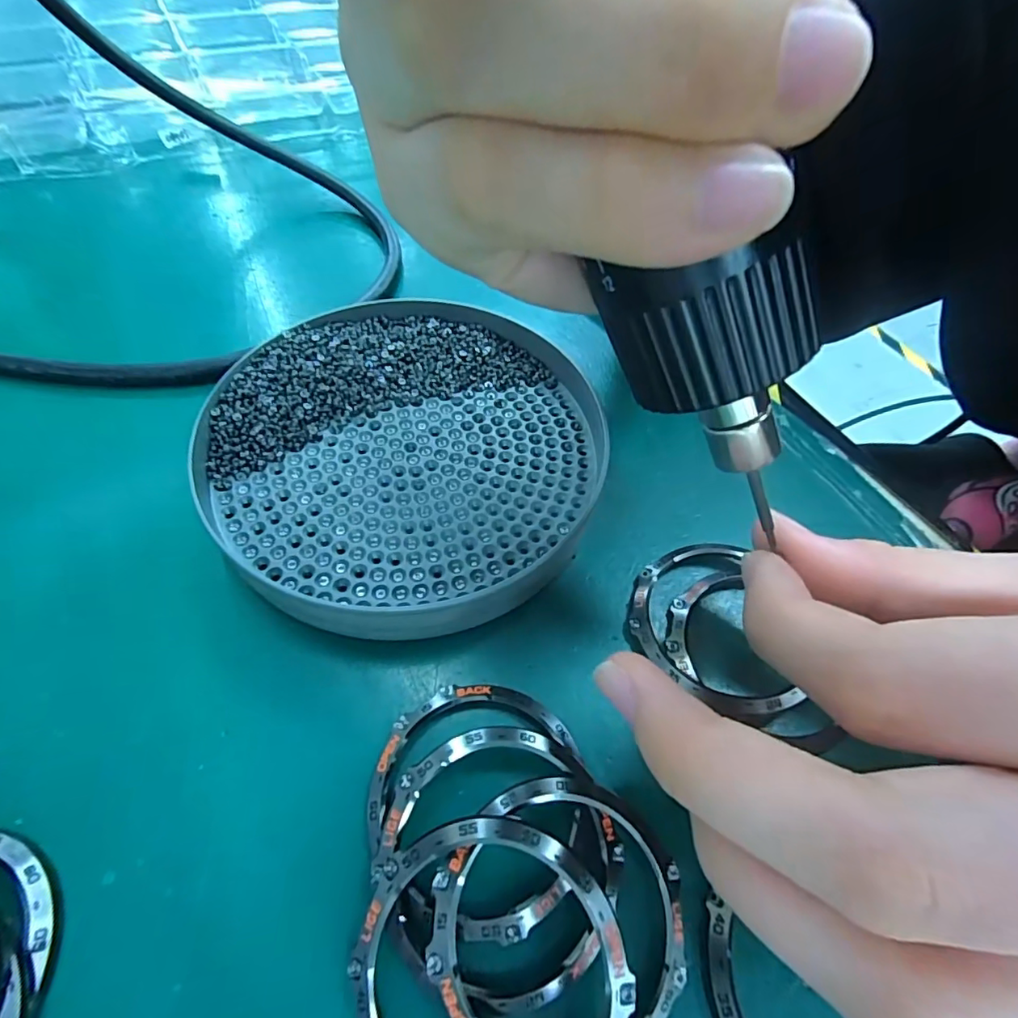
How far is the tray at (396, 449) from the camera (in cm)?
15.9
